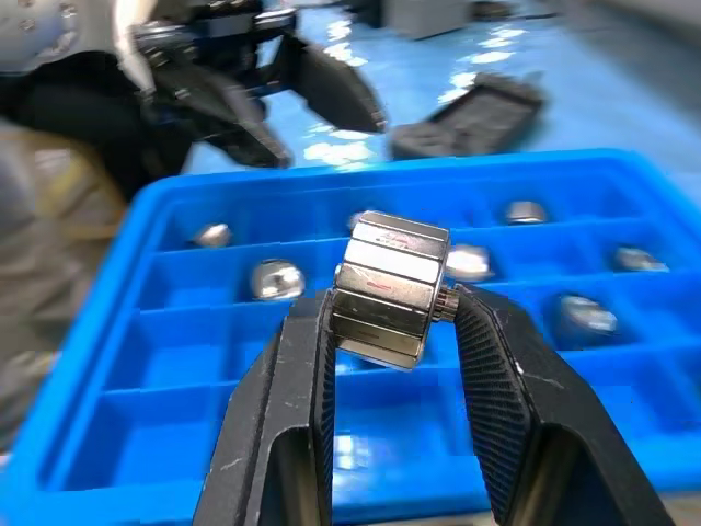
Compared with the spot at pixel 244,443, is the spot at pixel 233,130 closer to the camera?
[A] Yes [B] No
[B]
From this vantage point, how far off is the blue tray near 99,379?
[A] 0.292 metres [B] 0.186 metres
[B]
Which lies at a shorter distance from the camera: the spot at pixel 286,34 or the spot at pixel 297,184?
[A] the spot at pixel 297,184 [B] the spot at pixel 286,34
[B]
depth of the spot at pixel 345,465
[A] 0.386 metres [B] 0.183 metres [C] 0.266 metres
[B]
